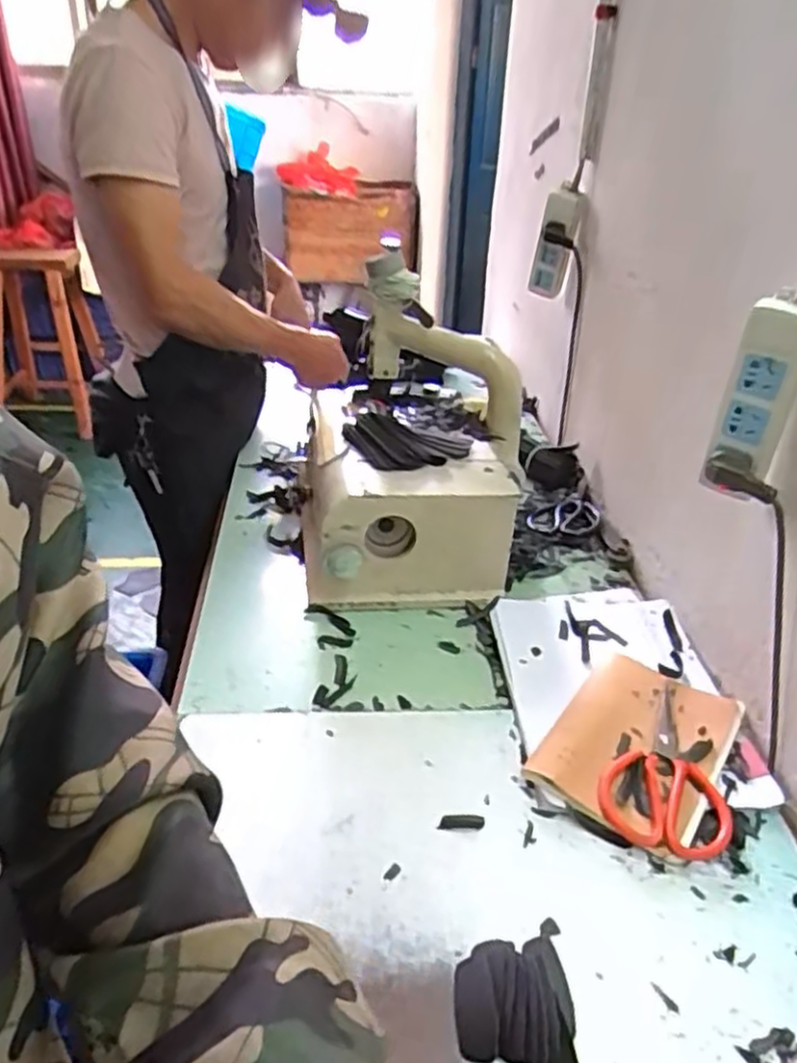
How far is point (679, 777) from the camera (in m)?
0.675
